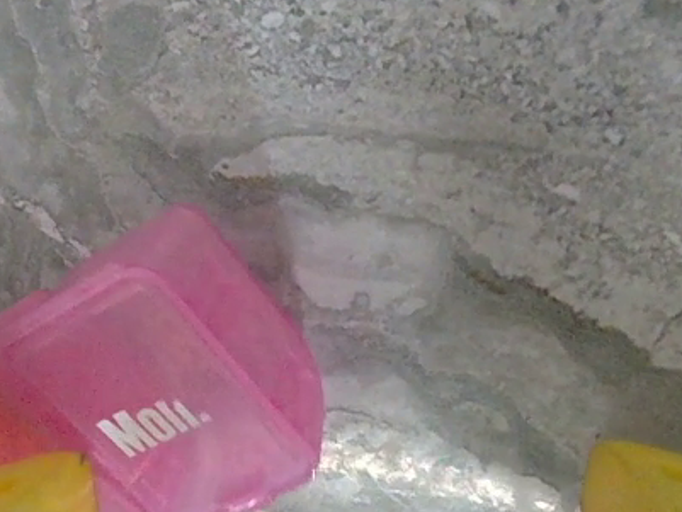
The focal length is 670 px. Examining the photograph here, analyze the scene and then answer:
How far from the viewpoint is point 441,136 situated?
3.68 inches

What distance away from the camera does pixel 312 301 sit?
104 millimetres

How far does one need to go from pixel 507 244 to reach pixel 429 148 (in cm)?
1.8

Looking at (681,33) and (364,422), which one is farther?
(364,422)

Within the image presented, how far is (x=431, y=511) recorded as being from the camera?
0.352 ft

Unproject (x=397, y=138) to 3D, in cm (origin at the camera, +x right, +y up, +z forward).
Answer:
(0.8, 1.7, 9.5)

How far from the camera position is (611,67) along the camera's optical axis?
0.09 m

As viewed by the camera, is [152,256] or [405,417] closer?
[152,256]

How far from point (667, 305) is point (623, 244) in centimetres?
1.0

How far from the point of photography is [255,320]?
0.303 feet

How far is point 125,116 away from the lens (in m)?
0.10

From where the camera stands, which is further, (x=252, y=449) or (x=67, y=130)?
(x=67, y=130)

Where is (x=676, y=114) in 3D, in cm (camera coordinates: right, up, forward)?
(4.3, 1.8, 8.6)

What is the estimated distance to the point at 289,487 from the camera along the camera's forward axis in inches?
3.43

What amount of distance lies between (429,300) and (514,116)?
29mm

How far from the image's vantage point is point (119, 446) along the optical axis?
0.290 feet

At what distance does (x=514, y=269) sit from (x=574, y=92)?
0.084 feet

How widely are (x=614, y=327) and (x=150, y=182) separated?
74mm

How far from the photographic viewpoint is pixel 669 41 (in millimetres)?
84

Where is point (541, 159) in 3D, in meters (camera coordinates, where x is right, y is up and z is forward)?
(0.028, 0.013, 0.091)

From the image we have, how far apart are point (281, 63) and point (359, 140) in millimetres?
16
